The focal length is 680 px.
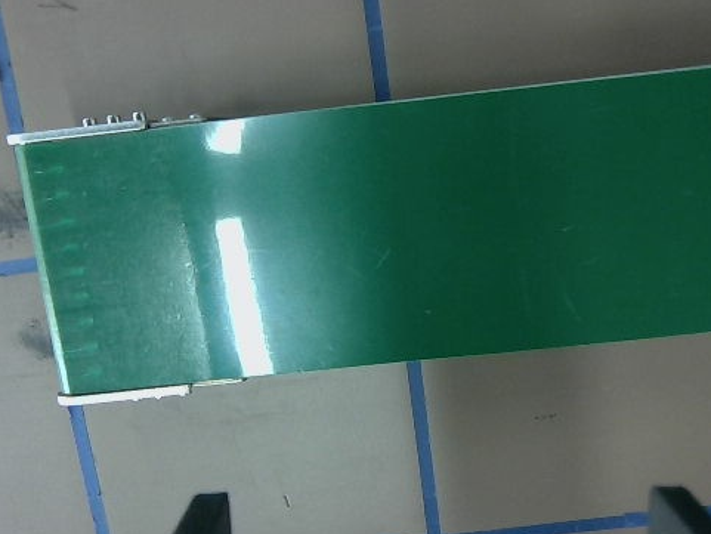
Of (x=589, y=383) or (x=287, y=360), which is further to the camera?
(x=589, y=383)

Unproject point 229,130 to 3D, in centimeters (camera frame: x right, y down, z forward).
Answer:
(-7.1, -7.7, 38.7)

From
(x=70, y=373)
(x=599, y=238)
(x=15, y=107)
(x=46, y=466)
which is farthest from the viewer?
(x=46, y=466)

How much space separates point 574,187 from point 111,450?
36.9 cm

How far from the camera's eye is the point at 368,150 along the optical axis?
38.5 centimetres

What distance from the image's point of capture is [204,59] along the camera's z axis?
0.447 meters

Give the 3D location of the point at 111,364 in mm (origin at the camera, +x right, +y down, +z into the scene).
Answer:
(-146, 58, 418)

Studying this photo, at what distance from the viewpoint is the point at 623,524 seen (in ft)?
1.618

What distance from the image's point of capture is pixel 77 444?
50.4 cm

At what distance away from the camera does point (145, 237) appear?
0.402 metres

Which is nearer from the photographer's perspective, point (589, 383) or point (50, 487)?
point (589, 383)

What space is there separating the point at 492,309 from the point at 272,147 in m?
0.158

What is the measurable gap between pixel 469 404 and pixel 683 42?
0.919 feet

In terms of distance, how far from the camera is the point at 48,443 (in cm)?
50.5

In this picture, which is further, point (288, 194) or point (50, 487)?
point (50, 487)

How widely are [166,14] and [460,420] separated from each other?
0.338 meters

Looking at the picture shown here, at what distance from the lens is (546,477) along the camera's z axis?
48.9cm

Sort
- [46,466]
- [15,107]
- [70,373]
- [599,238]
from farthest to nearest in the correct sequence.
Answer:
1. [46,466]
2. [15,107]
3. [70,373]
4. [599,238]

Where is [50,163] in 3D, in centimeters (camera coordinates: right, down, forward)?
(-17.2, -5.9, 39.4)

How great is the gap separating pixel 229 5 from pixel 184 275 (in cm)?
17.8

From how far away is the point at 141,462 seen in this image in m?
0.504

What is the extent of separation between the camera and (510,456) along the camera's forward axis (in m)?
0.488

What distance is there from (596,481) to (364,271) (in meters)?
0.243
